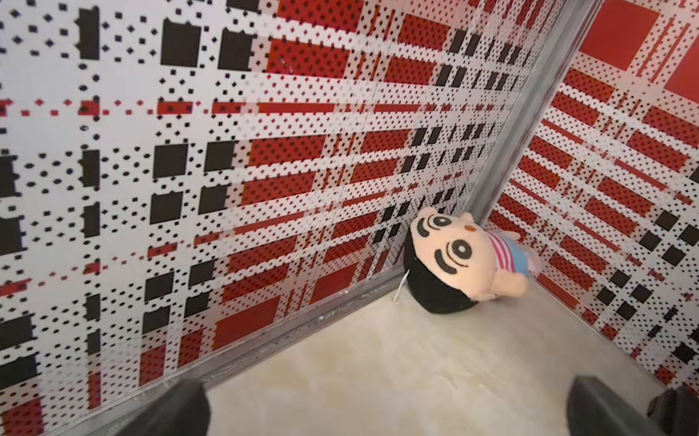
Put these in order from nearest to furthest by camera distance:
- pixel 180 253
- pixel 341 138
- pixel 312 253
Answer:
pixel 180 253, pixel 341 138, pixel 312 253

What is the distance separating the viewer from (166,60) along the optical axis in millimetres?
205

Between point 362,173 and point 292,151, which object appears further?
point 362,173

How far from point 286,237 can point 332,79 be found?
147 mm

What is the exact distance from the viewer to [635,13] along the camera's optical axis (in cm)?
43.2

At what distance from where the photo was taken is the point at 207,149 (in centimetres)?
25.4

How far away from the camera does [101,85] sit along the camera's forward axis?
19.4 centimetres

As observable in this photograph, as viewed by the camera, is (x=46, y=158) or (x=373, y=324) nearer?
(x=46, y=158)

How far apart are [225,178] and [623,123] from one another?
50.8 centimetres

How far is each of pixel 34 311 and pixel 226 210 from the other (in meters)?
0.119

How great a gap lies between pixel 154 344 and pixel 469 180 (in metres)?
0.460

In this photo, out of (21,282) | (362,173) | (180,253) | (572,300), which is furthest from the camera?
(572,300)

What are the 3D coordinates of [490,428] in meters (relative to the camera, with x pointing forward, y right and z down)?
(0.359, 0.133, 0.183)

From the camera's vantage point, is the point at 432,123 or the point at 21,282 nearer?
the point at 21,282

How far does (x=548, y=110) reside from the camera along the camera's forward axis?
0.535 meters

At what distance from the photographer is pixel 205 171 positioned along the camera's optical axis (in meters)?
0.264

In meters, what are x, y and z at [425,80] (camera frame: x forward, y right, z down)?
(0.361, 0.076, -0.129)

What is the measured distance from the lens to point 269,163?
0.297 metres

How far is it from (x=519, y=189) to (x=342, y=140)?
0.390 m

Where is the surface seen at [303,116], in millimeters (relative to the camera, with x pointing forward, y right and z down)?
(290, -34, -74)

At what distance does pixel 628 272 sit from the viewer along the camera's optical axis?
51.6 cm

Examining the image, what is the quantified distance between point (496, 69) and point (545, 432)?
374mm

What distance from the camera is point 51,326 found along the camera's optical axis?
10.27 inches
